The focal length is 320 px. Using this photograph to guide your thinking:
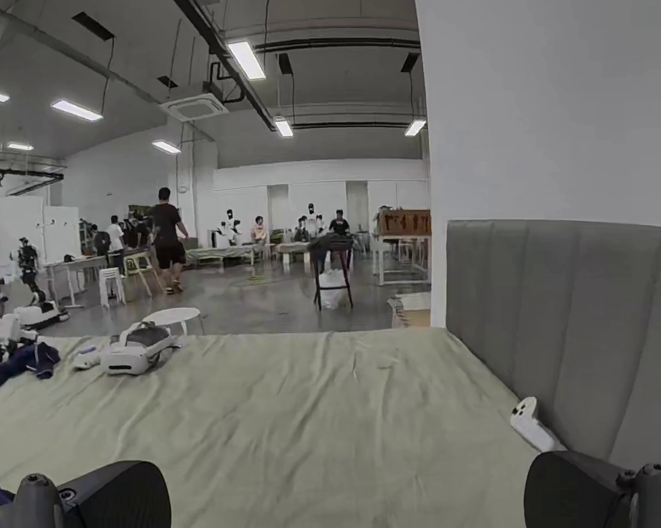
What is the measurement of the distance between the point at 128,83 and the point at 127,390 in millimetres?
7162

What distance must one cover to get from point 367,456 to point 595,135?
2.166 feet

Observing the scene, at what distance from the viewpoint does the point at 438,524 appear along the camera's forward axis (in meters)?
0.290

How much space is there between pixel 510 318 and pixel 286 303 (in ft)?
10.777

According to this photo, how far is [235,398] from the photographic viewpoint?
64.8 cm

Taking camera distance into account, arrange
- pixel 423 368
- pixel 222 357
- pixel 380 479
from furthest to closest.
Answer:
pixel 222 357
pixel 423 368
pixel 380 479

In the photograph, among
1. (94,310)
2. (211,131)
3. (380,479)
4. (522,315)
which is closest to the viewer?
(380,479)

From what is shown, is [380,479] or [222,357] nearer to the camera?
[380,479]

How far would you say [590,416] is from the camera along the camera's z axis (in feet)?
1.096

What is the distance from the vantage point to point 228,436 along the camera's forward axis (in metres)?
0.507

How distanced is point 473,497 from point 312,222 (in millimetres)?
7067

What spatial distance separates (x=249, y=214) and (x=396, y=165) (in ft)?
12.061

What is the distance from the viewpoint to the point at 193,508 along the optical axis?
326 mm

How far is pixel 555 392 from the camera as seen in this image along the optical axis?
0.431 meters

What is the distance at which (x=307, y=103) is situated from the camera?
25.902ft

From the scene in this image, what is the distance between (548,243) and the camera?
1.596 ft

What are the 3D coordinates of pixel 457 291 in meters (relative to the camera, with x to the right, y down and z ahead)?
(0.402, 0.081, 0.946)

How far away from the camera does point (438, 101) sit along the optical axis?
1252 mm

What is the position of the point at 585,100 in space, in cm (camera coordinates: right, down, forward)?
(42.9, -30.2, 38.4)

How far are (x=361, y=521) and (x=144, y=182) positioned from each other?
871.0 cm

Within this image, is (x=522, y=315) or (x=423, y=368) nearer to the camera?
(x=522, y=315)

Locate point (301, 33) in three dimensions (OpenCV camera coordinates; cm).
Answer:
(-56.8, -420.4, 481.3)

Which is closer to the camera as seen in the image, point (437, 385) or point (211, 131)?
point (437, 385)
